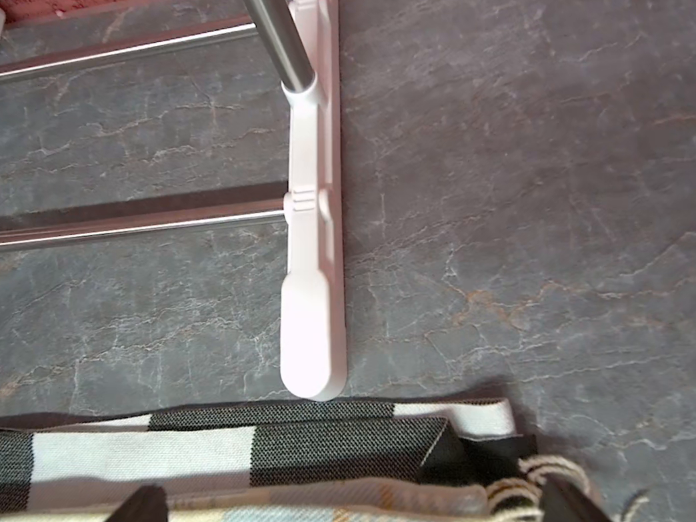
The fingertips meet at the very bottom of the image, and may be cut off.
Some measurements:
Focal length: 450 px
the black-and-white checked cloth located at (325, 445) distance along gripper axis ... 6 in
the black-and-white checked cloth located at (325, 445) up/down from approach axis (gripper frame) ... down 5 in
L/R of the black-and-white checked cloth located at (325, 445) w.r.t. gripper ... left
